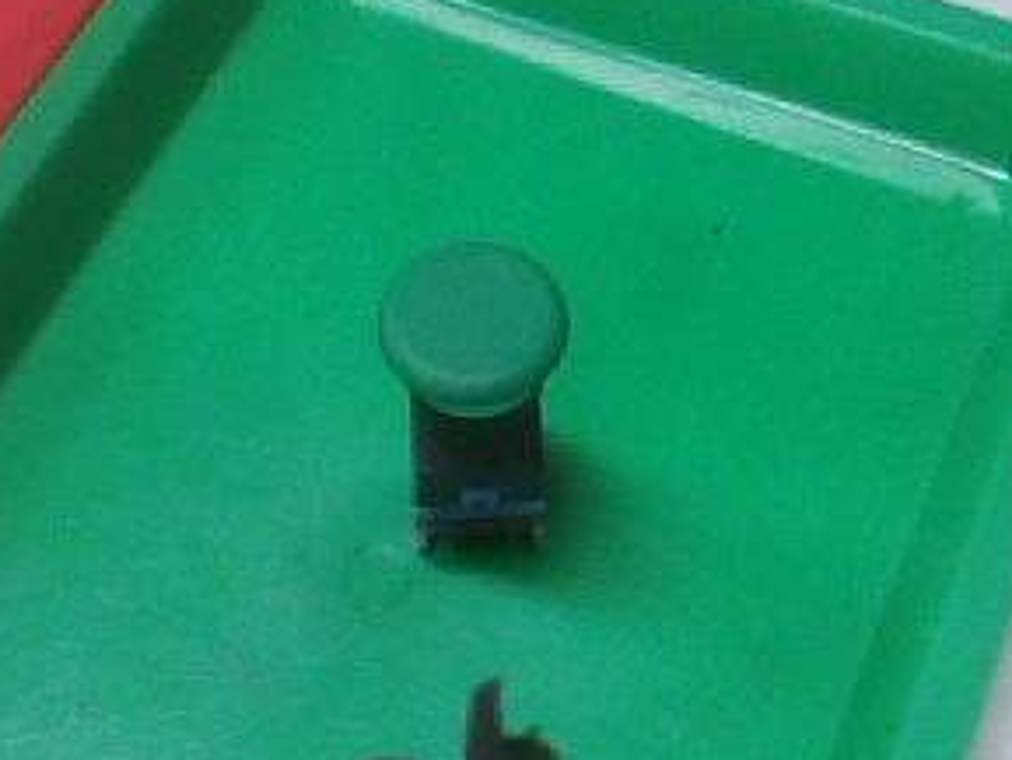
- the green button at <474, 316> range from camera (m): 0.337
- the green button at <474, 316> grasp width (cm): 3.6
